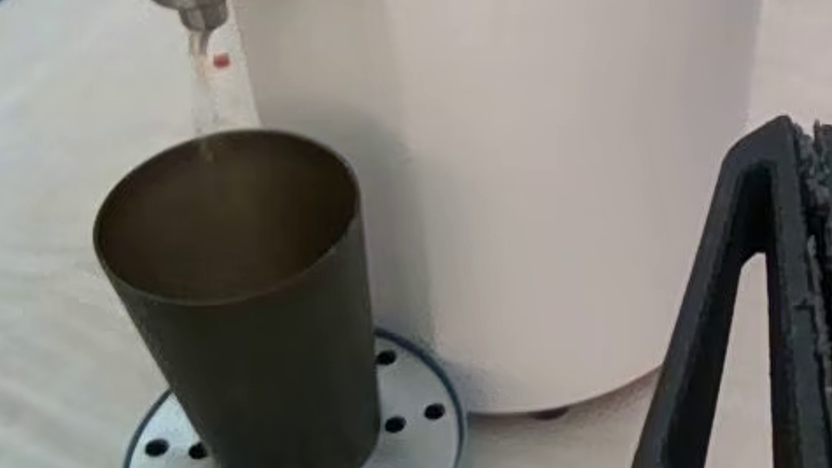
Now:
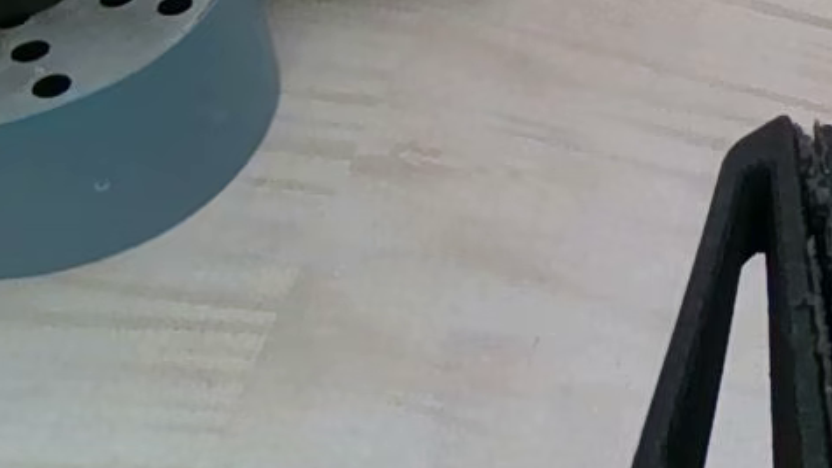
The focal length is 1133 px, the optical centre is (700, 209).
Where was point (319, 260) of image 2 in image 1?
out of view
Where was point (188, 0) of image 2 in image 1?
out of view
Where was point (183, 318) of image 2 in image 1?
out of view
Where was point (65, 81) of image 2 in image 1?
out of view
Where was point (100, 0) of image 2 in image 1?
out of view
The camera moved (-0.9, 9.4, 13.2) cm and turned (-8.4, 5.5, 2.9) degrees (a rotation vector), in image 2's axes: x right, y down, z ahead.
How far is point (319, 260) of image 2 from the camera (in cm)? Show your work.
Same point in image 1: out of view, so can't triangulate
Estimated depth ~ 28.1 cm
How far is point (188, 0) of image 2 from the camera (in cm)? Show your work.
Same point in image 1: out of view, so can't triangulate
Estimated depth ~ 26.9 cm
